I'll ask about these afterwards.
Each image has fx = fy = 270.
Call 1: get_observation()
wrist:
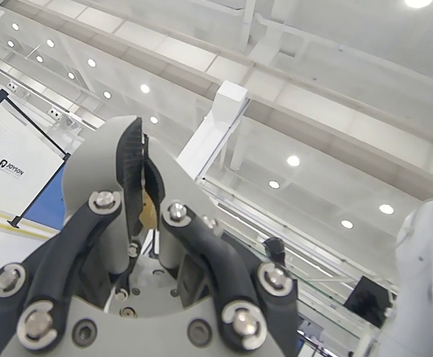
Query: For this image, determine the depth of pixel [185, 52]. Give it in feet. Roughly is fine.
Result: 16
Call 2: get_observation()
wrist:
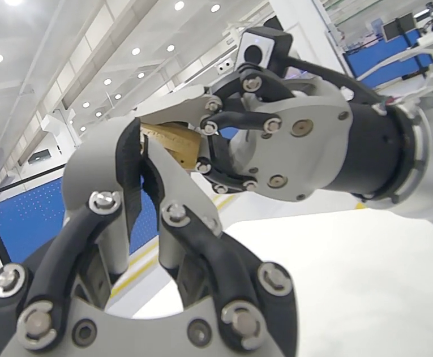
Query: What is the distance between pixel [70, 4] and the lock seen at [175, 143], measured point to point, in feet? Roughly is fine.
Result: 17
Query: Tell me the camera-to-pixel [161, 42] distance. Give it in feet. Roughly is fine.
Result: 19
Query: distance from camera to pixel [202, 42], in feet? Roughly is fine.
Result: 20
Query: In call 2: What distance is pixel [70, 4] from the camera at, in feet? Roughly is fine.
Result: 13
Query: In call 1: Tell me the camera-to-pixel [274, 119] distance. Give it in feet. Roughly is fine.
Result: 16
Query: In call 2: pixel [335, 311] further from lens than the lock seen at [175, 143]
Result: yes
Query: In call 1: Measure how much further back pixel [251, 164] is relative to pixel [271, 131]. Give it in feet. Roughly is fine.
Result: 5
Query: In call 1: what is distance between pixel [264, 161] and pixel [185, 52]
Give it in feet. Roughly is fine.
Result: 9
